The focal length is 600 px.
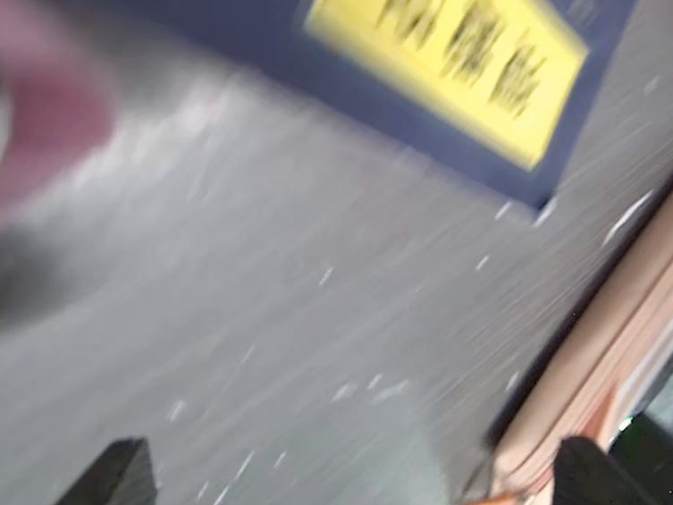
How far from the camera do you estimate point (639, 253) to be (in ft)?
0.965

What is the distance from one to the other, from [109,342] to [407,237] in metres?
0.079

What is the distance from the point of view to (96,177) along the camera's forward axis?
9.5 centimetres

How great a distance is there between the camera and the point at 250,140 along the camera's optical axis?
0.110 metres

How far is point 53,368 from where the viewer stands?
11.2 centimetres

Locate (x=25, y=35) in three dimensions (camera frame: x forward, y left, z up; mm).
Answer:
(73, 40, 26)

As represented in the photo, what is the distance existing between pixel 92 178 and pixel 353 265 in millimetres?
74

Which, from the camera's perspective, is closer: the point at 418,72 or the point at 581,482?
the point at 581,482

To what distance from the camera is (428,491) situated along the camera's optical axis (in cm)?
28.0

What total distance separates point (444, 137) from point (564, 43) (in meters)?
0.045

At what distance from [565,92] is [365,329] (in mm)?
83

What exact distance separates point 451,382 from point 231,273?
0.133 meters

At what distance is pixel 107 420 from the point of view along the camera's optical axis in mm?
128

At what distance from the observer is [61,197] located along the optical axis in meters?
0.094

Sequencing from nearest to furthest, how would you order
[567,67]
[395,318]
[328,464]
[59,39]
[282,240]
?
[59,39]
[282,240]
[567,67]
[395,318]
[328,464]

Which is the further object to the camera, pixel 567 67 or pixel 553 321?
pixel 553 321

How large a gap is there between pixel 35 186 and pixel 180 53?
0.029 m

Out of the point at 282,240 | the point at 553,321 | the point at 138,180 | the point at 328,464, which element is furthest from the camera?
the point at 553,321

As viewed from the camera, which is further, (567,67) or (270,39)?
(567,67)

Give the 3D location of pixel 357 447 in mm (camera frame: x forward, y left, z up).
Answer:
(212, -7, -58)

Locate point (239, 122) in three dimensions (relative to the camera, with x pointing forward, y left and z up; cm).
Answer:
(10.5, 1.7, 2.2)

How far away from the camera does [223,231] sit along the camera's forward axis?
11.9 centimetres

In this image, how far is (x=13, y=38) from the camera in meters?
0.072
